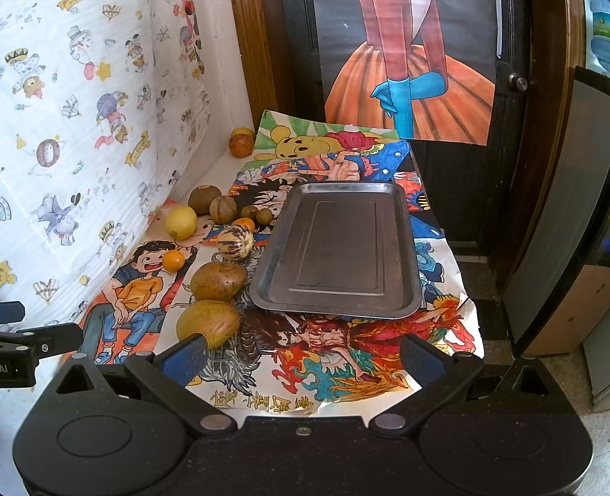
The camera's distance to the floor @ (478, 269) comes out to 1151 mm.
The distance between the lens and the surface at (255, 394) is 252 mm.
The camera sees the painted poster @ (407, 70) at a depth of 782 mm.
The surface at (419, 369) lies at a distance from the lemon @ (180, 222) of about 432 mm.
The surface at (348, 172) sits 563 mm from the camera.
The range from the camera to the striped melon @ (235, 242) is 388 mm.
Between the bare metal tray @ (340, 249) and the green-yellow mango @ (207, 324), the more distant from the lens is the bare metal tray.
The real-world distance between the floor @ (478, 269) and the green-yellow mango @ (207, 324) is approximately 1224 mm.
